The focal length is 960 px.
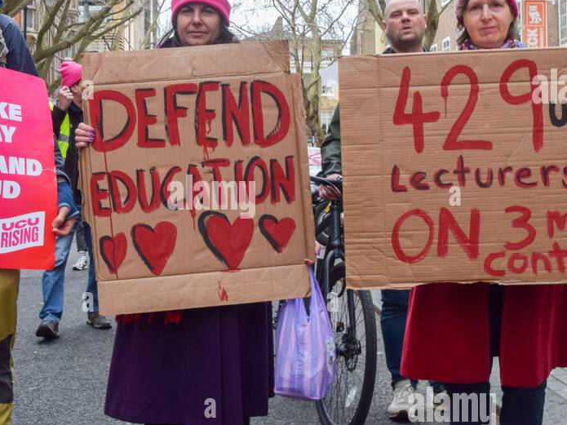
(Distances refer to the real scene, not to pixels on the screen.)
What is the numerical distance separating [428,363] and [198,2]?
5.13 ft

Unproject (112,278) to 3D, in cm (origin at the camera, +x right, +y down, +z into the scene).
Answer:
(-60, 23, 331)

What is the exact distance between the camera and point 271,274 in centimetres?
340

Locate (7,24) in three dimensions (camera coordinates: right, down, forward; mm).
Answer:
(-1040, -709, 3578)

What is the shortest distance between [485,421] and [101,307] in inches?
54.9

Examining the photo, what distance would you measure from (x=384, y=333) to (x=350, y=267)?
6.29ft

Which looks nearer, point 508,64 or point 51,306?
point 508,64

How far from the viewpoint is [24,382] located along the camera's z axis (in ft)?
18.7

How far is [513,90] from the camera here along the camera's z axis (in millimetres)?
3204

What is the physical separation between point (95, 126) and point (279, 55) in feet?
2.28

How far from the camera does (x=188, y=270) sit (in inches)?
132

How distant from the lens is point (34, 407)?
506 cm

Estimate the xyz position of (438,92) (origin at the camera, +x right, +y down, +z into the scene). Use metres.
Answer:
(0.50, -0.39, 3.19)

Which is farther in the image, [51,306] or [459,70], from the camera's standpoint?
[51,306]

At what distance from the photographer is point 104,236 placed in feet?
10.9

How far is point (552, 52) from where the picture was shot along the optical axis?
317 centimetres

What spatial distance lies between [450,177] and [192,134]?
91 cm

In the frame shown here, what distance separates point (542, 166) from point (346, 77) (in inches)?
27.6

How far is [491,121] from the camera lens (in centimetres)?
321

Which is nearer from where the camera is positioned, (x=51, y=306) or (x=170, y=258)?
(x=170, y=258)

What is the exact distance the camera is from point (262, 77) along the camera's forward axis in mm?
3412
